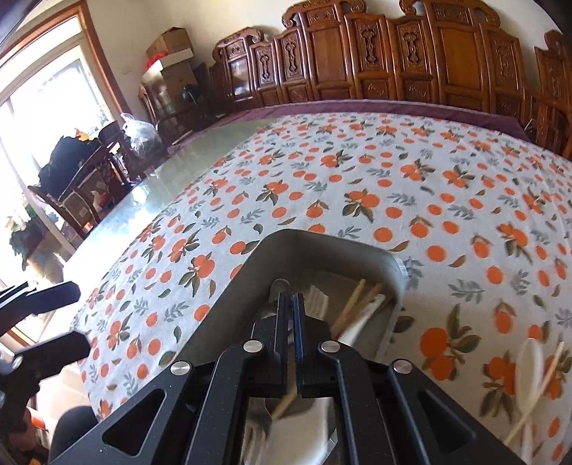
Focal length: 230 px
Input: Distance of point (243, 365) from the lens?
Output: Around 2.7in.
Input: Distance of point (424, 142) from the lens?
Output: Around 13.9in.
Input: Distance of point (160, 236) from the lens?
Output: Around 14.7in.
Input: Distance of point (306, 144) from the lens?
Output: Around 18.0in.
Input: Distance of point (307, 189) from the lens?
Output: Around 13.2in.
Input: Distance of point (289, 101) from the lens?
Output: Around 51.4in.
